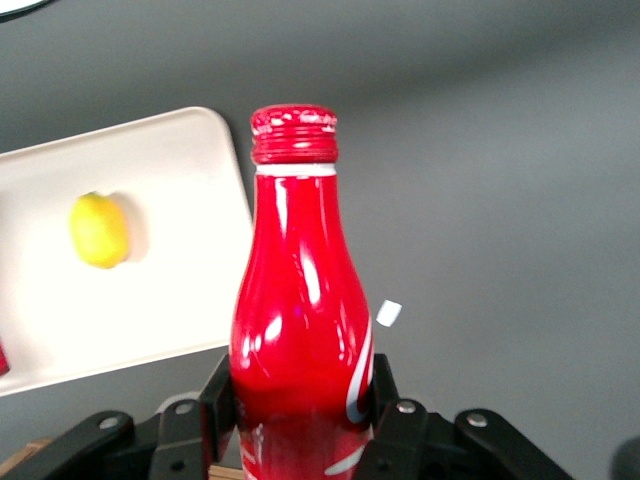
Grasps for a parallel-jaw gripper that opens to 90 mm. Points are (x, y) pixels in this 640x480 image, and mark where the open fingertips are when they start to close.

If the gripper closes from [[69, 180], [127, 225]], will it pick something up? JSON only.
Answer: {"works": false, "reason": "slips"}

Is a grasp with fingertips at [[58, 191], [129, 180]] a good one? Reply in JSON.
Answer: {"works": false, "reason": "slips"}

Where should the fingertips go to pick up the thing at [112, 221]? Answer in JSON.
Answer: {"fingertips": [[91, 189], [114, 271]]}

